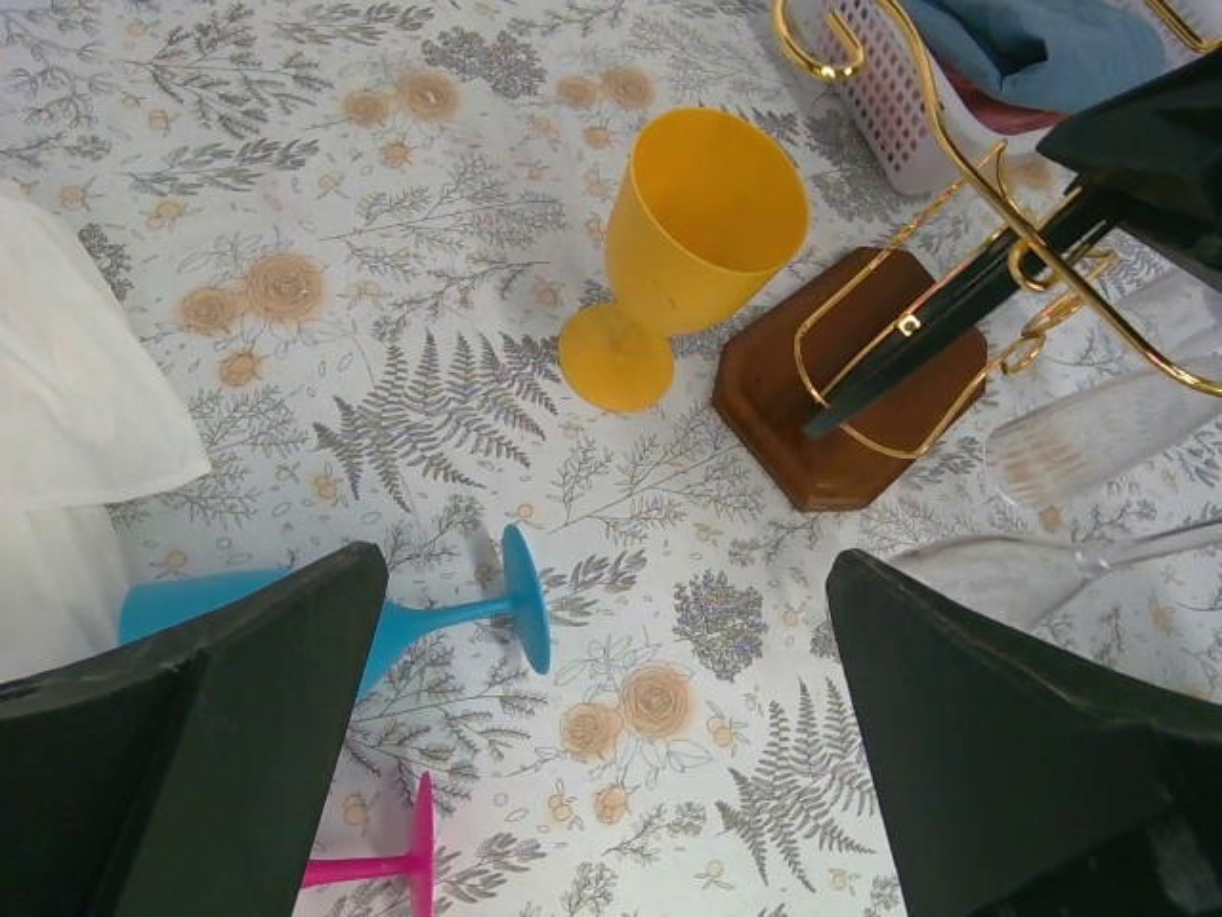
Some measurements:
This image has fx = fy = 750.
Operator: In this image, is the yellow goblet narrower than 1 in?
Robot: no
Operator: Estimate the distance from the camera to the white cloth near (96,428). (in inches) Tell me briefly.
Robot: Roughly 14.0 in from the viewpoint.
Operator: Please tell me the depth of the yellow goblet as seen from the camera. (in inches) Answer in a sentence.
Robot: That's 14.5 in.
